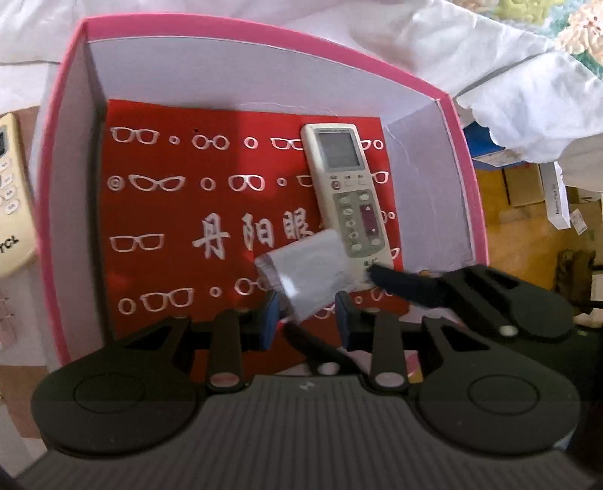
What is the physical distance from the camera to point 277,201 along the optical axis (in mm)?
207

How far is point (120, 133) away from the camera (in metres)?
0.145

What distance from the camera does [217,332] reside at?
0.083 metres

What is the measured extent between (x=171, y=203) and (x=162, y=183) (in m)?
0.014

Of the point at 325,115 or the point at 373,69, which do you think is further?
the point at 325,115

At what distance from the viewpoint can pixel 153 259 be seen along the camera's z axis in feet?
0.495

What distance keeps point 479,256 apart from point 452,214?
0.153ft

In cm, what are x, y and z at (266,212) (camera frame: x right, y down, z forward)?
(-2.7, -1.5, 20.1)

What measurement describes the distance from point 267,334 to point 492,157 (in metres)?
0.455

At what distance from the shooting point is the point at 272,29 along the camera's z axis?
12.3cm

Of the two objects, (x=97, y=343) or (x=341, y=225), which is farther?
(x=341, y=225)

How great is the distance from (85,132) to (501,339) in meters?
0.241

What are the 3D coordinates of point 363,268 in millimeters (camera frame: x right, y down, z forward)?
(46, 28, 217)

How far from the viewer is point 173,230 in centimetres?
16.2

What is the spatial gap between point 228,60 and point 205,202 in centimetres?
9.3

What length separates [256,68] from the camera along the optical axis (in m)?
0.156

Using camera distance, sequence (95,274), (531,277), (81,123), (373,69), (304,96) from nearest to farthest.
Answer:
(81,123), (95,274), (373,69), (304,96), (531,277)

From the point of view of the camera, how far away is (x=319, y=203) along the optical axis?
0.222 m

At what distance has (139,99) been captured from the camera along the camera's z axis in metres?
0.151

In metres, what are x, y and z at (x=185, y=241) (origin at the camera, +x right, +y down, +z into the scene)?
(-0.074, 0.005, 0.166)

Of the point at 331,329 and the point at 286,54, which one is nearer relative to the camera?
the point at 286,54

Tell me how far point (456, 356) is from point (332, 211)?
0.159 metres

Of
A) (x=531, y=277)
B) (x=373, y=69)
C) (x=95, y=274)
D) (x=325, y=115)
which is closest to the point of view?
(x=95, y=274)
